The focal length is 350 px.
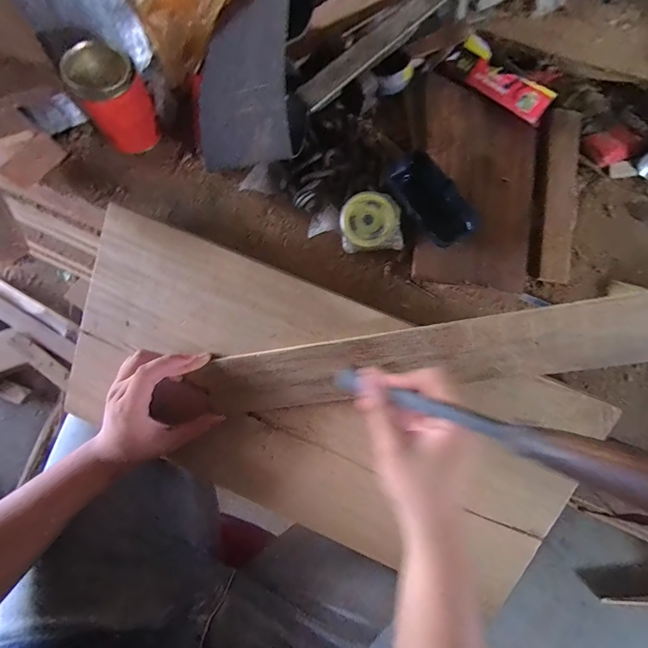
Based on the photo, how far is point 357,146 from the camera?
16.49 inches

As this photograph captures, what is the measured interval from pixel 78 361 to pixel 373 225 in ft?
1.25

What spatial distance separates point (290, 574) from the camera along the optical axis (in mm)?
410

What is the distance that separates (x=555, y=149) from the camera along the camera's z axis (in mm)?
412

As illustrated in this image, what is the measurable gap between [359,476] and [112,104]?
18.66 inches

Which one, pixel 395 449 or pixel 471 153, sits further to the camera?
pixel 471 153

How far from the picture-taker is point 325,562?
41.3 centimetres

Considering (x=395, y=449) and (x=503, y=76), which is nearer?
(x=395, y=449)

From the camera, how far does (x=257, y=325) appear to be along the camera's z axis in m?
0.38

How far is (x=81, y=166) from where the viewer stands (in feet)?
1.41

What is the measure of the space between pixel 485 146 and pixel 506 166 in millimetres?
35

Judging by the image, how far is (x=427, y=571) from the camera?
10.66 inches

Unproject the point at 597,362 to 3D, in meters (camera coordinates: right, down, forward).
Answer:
(0.247, 0.035, 0.317)

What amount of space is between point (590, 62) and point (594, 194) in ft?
0.52

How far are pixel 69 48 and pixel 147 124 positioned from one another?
91 mm

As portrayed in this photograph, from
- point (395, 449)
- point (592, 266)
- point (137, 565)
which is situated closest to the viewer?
point (395, 449)

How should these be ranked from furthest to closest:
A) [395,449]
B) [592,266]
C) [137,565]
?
[592,266] > [137,565] > [395,449]

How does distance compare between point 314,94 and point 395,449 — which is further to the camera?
point 314,94

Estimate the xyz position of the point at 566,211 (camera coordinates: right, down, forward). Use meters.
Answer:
(0.278, -0.129, 0.402)

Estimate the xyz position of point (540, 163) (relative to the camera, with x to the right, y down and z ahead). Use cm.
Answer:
(25.0, -18.5, 40.6)

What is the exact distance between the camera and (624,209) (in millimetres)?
428

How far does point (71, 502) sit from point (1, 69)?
0.43m

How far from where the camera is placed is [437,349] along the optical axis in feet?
1.12
